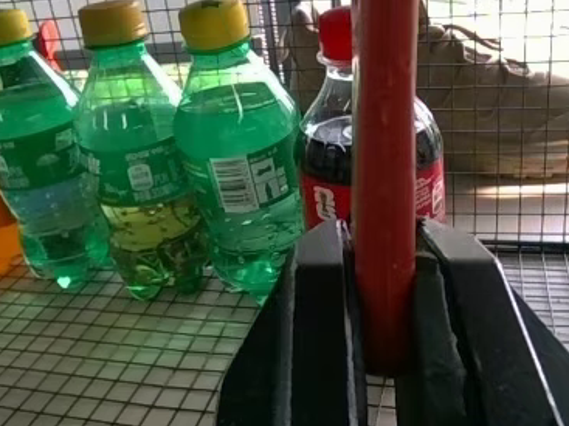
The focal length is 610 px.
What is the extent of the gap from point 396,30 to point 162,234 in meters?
0.27

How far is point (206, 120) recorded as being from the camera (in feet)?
0.93

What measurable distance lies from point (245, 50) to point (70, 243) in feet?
0.55

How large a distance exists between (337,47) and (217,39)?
64 mm

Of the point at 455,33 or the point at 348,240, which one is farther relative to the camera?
the point at 455,33

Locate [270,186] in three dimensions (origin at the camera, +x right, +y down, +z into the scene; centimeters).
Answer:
(-0.6, -1.3, 29.1)

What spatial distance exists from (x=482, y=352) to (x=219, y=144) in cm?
22.7

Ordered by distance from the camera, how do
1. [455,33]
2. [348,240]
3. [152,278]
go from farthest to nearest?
[455,33]
[152,278]
[348,240]

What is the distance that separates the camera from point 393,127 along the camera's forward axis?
0.07 metres

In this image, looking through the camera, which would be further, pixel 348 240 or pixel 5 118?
pixel 5 118

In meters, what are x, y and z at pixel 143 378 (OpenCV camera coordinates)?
(-0.067, 0.079, 0.299)

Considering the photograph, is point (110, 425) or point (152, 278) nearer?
point (110, 425)

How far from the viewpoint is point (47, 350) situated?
12.92 inches

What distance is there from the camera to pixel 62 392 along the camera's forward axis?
0.977ft

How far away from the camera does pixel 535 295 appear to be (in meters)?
0.32

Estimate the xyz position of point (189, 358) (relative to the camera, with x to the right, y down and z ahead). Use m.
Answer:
(-0.046, 0.072, 0.309)

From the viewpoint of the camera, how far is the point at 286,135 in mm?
287

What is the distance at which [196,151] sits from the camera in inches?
11.31

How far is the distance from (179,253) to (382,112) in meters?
0.28

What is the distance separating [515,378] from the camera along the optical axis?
62 millimetres

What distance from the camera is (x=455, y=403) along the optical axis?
0.06 metres

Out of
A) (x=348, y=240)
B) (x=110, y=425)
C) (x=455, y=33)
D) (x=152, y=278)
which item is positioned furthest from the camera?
(x=455, y=33)

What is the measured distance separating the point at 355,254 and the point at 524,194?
368 millimetres
